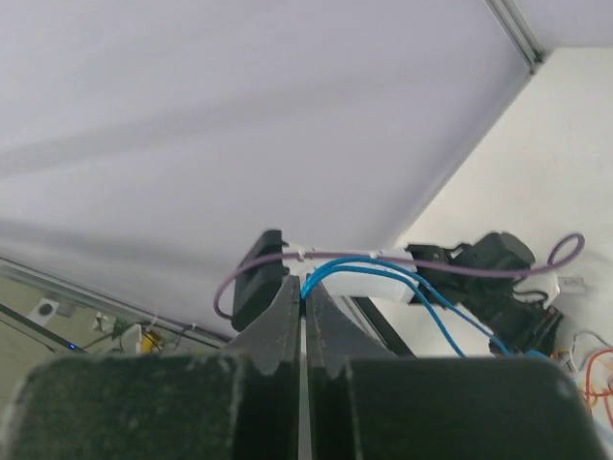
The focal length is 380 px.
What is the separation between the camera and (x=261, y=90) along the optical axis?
731 mm

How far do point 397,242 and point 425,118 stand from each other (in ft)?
0.981

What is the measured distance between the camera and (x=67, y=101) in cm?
64.1

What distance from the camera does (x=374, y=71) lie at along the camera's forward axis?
2.579 feet

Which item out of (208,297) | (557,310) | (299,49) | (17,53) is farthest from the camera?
(208,297)

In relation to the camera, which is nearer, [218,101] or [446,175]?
[218,101]

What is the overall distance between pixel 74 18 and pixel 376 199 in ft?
2.278

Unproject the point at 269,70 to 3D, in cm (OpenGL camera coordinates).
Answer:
(-7.1, 30.5, -71.8)

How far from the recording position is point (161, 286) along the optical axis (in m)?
0.860

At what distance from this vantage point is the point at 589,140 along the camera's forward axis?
678 millimetres

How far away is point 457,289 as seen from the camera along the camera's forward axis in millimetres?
496

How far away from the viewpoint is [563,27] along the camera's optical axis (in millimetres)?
772

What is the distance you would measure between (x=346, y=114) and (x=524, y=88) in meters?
0.418

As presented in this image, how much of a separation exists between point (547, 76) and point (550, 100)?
0.245ft

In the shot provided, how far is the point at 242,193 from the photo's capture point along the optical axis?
0.819 meters

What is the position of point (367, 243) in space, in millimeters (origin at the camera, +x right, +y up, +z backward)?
(162, -36, -1009)

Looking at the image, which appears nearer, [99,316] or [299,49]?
[299,49]

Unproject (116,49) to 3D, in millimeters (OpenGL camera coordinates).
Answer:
(-317, 301, -627)

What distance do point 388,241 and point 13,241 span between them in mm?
845

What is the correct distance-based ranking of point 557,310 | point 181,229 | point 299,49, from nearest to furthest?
point 557,310 → point 299,49 → point 181,229

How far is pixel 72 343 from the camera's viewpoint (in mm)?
790

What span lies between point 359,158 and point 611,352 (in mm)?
575

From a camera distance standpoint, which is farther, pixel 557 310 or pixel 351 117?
pixel 351 117
